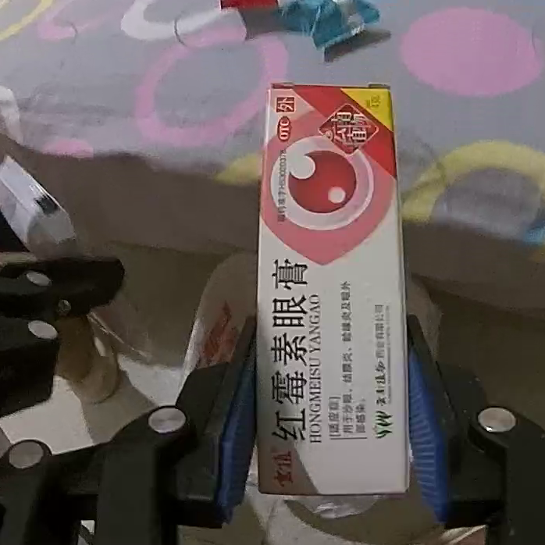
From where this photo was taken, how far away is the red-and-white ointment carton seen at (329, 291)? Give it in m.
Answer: 0.105 m
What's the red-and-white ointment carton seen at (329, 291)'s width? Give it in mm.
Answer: 33 mm
